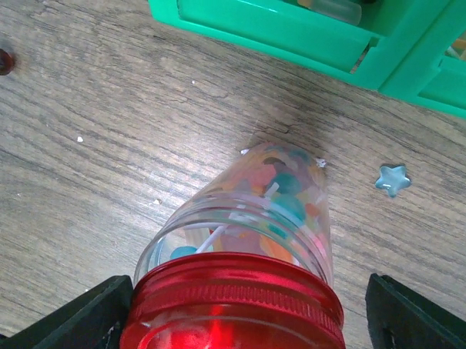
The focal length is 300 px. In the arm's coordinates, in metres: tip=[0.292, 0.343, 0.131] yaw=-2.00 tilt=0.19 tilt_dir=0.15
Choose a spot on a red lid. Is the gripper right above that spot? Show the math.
Red lid: pixel (209, 311)
Going straight down, the gripper lands at: (249, 293)
Error right in the picture ≈ -0.007 m
Error up in the picture ≈ 0.012 m (as if seen from straight overhead; perspective puts the point's pixel below the landing spot)
Picture right, in the arm's axes = (cos(yaw), sin(yaw)) = (cos(-2.00), sin(-2.00)) = (-0.416, -0.909)
Picture up, in the arm's axes = (-sin(yaw), cos(yaw)) = (0.909, -0.416)
Move = error right × picture right + error up × picture up = -0.007 × (-0.416, -0.909) + 0.012 × (0.909, -0.416) = (0.014, 0.001) m
Target = tip + move = (0.292, 0.343) + (0.014, 0.001) = (0.306, 0.344) m
Distance to move = √(0.014² + 0.001²) = 0.014 m
Lined up (within 0.02 m)? 0.014 < 0.02, so yes
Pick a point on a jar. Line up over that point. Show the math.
Jar: pixel (233, 294)
Going straight down, the gripper lands at: (249, 293)
Error right in the picture ≈ -0.002 m
Error up in the picture ≈ 0.016 m
Picture right, in the arm's axes = (cos(yaw), sin(yaw)) = (cos(-2.00), sin(-2.00)) = (-0.416, -0.909)
Picture up, in the arm's axes = (-sin(yaw), cos(yaw)) = (0.909, -0.416)
Move = error right × picture right + error up × picture up = -0.002 × (-0.416, -0.909) + 0.016 × (0.909, -0.416) = (0.015, -0.005) m
Target = tip + move = (0.292, 0.343) + (0.015, -0.005) = (0.307, 0.338) m
Distance to move = √(0.015² + (-0.005)²) = 0.016 m
Lined up before moving (within 0.02 m)? 0.016 < 0.02, so yes
